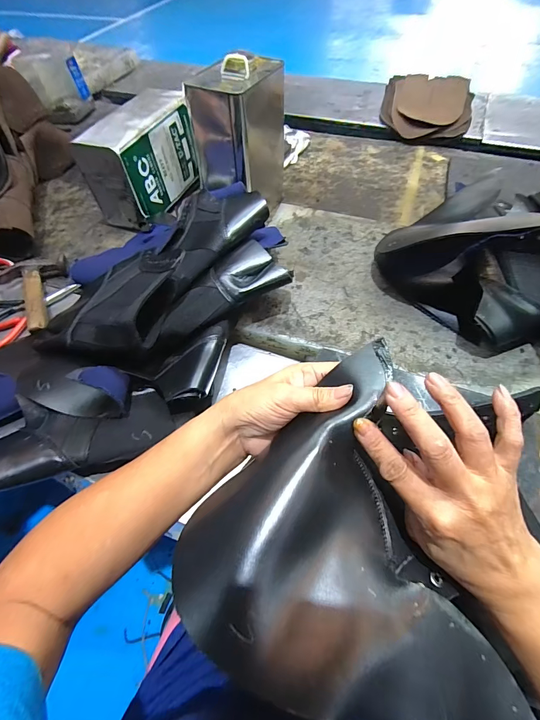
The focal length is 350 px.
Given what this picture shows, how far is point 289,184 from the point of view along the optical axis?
771 mm

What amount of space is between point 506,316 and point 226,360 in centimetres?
35.7

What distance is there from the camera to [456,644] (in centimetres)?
20.2

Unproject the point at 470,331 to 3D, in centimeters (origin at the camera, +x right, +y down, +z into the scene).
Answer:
(26.5, -3.8, 46.5)

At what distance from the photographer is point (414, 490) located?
221 millimetres

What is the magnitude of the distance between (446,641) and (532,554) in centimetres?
7.6

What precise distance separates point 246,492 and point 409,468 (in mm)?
113

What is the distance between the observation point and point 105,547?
250mm

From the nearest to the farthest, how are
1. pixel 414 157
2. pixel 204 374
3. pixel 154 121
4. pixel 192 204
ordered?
1. pixel 204 374
2. pixel 192 204
3. pixel 154 121
4. pixel 414 157

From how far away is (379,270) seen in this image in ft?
1.78

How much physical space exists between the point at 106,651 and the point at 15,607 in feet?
3.30

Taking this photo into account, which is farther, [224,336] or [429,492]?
[224,336]

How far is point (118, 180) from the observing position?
0.62 metres

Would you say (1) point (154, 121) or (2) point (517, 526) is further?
(1) point (154, 121)

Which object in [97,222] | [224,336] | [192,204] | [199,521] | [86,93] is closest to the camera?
[199,521]

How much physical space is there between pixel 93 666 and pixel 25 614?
1014 millimetres

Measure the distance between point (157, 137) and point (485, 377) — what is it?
0.65 meters

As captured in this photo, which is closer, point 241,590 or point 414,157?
point 241,590

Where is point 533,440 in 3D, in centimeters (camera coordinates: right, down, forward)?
(27.6, 8.5, 36.8)

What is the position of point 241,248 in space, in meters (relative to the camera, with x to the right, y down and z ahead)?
(-0.039, -0.149, 0.468)

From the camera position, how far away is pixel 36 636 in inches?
8.80

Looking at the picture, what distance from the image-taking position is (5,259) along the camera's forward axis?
0.62m

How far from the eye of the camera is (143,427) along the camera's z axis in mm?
411
